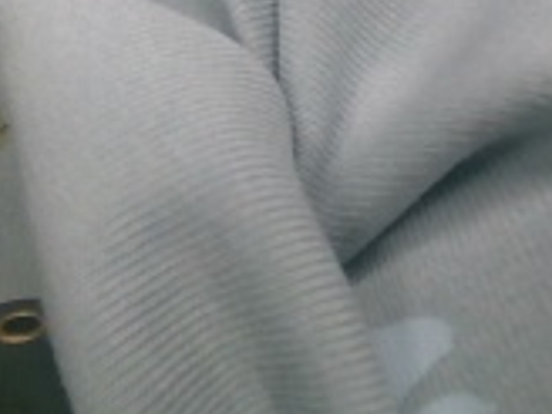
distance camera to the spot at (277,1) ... 7.6 cm
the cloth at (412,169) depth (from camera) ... 6.8 cm
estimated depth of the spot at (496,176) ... 6.7 cm
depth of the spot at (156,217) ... 6.2 cm
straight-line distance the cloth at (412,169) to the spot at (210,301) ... 2.2 cm
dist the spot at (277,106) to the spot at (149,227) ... 1.8 cm
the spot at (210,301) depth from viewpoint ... 6.2 cm
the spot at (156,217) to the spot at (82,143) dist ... 1.0 cm
